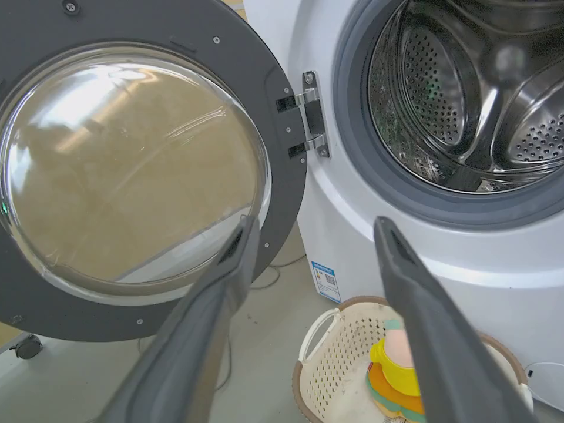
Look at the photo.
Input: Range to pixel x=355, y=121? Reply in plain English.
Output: In camera coordinates, pixel x=355, y=121 has a depth of 17.4 in.
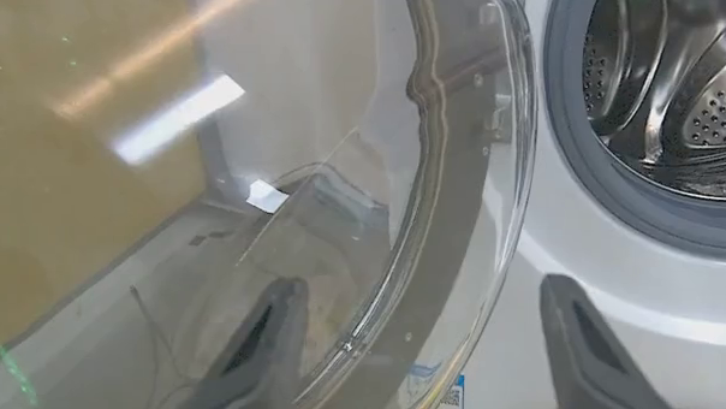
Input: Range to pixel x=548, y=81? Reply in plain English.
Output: In camera coordinates, pixel x=548, y=81 has a depth of 18.0 in.
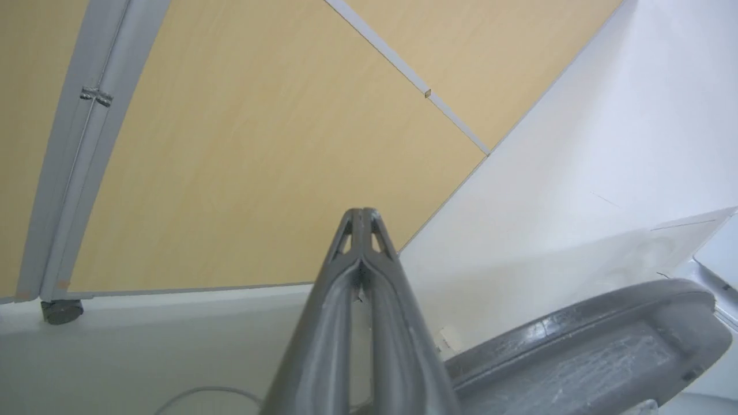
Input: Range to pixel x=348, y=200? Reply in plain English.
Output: In camera coordinates, pixel x=348, y=200 has a depth of 30.8 in.
